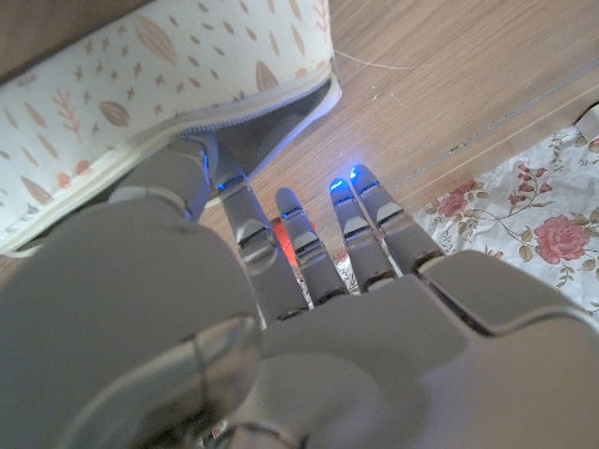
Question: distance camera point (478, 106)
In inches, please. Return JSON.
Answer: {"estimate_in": 11.2}

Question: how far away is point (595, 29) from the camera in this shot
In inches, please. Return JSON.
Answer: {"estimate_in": 9.3}

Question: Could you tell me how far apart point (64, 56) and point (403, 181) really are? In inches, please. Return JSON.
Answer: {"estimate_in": 15.0}

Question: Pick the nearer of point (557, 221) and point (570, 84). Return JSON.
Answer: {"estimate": "point (570, 84)"}

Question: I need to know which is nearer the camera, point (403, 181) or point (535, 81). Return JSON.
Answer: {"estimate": "point (535, 81)"}

